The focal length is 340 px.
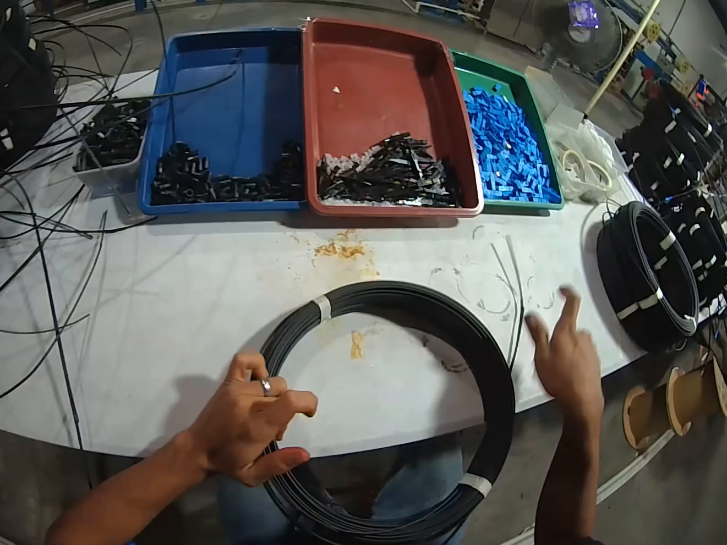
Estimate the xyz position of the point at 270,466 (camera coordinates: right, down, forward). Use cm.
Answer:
(-6.9, 15.5, 23.1)

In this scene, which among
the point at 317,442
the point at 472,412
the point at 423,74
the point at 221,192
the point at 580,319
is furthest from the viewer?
the point at 423,74

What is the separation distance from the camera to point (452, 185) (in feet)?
1.68

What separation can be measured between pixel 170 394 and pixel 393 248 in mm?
330

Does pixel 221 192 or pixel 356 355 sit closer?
pixel 356 355

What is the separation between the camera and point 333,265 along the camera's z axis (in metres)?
0.42

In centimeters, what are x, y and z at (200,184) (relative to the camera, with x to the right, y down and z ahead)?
(-21.8, -11.9, 40.9)

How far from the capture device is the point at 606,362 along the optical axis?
441 mm

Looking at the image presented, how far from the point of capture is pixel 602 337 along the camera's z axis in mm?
465

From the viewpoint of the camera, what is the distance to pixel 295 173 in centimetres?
45.2

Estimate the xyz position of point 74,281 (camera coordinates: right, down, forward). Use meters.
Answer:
(-0.370, 0.015, 0.319)

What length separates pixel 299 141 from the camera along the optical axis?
45.7 cm

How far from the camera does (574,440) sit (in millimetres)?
268

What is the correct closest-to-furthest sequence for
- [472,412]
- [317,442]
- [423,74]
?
[317,442] → [472,412] → [423,74]

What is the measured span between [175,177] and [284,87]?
0.713 feet

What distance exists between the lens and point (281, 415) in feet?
0.79

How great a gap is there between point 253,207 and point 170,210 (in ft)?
0.36

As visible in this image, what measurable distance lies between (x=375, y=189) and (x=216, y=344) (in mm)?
299

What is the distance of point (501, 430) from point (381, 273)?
249mm

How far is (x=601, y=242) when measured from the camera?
0.55 metres

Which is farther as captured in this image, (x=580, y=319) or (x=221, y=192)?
(x=580, y=319)

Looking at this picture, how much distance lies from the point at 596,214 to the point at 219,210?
0.76m

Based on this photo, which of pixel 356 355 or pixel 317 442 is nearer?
pixel 317 442
